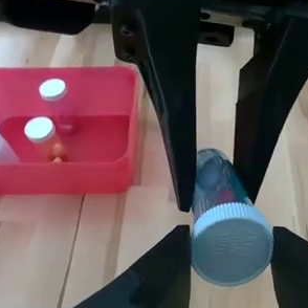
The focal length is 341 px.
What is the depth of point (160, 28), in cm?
10.4
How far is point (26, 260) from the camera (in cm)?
31.2
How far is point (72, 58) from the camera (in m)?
0.450
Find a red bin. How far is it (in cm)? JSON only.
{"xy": [114, 125], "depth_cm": 39.1}
